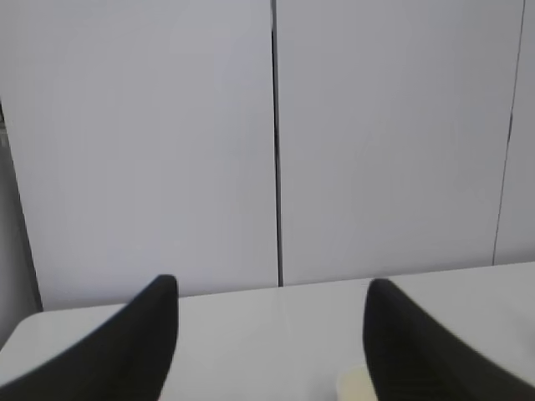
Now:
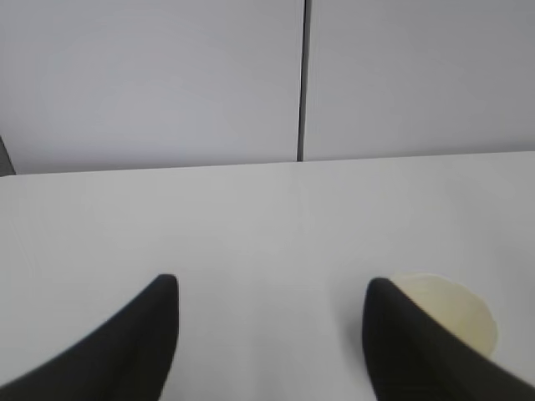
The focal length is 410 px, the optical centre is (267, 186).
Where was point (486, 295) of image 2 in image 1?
hidden
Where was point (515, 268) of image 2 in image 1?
hidden
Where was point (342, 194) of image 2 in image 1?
[315, 309]
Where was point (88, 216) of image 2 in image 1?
hidden
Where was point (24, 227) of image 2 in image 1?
[55, 351]
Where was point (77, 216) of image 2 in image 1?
hidden
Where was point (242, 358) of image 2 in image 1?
out of view
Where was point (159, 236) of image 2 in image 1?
hidden
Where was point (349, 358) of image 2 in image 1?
out of view
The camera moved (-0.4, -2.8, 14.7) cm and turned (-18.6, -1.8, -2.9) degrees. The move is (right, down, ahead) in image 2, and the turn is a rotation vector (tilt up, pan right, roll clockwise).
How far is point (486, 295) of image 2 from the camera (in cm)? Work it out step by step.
In image 1: hidden, so can't triangulate
Estimated depth ≈ 38.8 cm
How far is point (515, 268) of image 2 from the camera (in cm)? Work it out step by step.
In image 1: hidden, so can't triangulate
Estimated depth ≈ 41.7 cm
